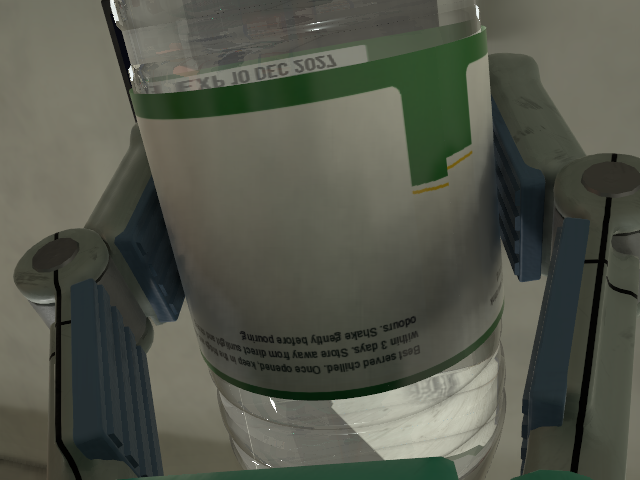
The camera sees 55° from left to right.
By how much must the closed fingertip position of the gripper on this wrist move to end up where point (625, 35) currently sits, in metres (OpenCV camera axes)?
(0.412, -0.260, 0.702)

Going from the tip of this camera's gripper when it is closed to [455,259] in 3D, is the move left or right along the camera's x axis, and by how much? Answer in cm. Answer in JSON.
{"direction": "right", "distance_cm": 1.8}

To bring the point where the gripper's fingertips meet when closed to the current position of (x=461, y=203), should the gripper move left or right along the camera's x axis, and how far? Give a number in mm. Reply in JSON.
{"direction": "right", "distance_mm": 19}

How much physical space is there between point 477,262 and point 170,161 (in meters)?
0.05

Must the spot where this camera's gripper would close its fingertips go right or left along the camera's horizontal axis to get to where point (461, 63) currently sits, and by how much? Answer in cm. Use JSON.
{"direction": "right", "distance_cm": 1.8}

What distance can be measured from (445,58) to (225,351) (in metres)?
0.06

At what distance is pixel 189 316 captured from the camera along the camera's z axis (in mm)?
1393

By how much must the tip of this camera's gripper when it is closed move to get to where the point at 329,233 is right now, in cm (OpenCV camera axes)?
(-0.1, 1.7, -4.1)

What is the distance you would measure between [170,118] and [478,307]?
57 millimetres

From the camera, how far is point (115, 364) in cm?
8.6

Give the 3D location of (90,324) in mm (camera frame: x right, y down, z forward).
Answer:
(-32, 12, 86)

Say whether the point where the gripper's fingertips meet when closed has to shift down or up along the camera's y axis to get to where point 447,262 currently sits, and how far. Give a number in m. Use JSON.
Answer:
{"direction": "down", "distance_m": 0.021}

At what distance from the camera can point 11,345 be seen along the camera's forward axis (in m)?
1.74

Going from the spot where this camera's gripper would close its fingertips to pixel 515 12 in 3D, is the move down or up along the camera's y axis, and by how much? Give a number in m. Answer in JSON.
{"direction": "up", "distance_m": 0.308}

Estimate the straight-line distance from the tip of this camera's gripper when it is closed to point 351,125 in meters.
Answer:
0.05

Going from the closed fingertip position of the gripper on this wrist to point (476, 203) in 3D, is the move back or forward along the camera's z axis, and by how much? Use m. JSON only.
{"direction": "back", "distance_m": 0.031}

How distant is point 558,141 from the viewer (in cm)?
9.6

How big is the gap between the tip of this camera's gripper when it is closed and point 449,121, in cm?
4.2

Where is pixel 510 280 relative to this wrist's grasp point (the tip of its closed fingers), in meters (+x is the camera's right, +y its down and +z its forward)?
(0.322, 0.086, 0.912)

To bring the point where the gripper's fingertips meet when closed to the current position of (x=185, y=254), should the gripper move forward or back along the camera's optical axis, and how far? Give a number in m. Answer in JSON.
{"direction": "back", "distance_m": 0.027}
